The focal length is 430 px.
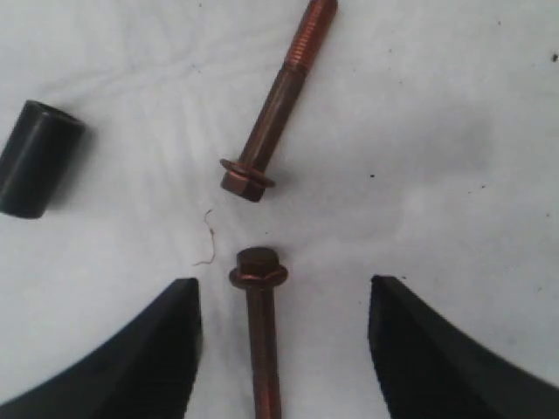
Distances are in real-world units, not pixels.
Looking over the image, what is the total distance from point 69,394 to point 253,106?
0.111 meters

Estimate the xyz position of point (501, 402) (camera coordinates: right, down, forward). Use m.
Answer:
(0.032, 0.030, 0.062)

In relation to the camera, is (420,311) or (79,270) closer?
(420,311)

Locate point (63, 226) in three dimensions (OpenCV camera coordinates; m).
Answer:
(-0.077, 0.013, 0.154)

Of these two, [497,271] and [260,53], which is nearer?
[260,53]

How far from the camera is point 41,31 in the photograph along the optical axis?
0.145 metres

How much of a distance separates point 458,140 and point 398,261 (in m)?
0.052

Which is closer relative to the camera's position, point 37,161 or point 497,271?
point 37,161

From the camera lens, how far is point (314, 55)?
0.151 m

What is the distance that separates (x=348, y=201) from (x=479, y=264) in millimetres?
61

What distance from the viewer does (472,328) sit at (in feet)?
0.586

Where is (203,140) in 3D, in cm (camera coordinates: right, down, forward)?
(-2.7, -1.8, 15.5)

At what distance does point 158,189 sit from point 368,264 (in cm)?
8.5

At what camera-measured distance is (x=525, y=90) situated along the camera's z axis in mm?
168

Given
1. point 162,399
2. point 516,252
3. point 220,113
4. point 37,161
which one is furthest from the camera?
point 516,252

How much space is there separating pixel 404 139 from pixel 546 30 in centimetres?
6.8

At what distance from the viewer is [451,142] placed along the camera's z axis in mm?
167

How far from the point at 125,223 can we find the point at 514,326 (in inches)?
6.36

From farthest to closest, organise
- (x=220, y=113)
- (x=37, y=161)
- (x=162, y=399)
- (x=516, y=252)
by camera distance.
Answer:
(x=516, y=252) → (x=220, y=113) → (x=37, y=161) → (x=162, y=399)

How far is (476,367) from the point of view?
7.3cm

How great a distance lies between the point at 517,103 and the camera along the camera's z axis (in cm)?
16.8

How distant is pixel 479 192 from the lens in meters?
0.171

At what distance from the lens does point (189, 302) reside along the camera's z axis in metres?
0.104
